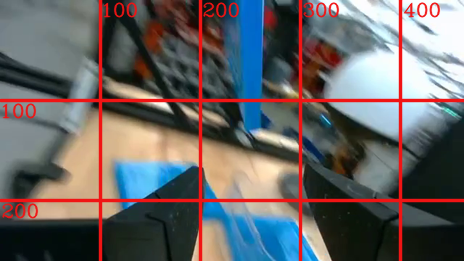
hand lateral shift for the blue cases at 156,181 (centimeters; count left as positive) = +15
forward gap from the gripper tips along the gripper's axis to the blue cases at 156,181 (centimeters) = 26
